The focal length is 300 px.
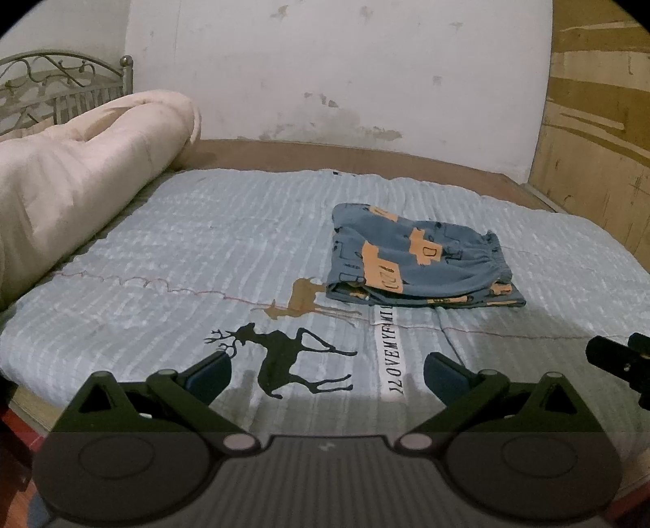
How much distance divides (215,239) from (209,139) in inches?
52.11

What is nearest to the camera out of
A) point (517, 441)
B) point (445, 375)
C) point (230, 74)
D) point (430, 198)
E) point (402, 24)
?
point (517, 441)

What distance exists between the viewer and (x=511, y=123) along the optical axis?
119.8 centimetres

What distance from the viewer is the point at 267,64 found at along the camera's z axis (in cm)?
119.9

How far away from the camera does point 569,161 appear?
0.951 m

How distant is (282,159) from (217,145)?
0.472m

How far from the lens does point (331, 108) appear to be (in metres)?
1.306

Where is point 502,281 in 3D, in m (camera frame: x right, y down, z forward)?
(0.190, 0.002, 0.295)

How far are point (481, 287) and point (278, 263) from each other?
22.2 centimetres

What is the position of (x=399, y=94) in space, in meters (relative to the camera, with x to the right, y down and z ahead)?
(0.335, -0.884, 1.227)

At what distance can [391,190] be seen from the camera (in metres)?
0.601

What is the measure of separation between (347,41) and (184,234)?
130.8 centimetres

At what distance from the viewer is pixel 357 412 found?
0.180 meters

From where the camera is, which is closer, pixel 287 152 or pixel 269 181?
pixel 269 181

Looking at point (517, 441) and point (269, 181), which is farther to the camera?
point (269, 181)

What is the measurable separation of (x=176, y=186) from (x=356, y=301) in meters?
0.516

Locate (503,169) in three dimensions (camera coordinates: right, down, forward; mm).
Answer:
(924, -584, 1339)

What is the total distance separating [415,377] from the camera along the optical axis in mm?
206

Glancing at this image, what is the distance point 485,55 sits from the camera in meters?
1.028

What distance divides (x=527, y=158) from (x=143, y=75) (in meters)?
2.232

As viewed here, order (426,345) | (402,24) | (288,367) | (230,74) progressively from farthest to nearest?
(230,74) → (402,24) → (426,345) → (288,367)

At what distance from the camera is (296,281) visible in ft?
1.016

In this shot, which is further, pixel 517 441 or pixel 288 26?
pixel 288 26
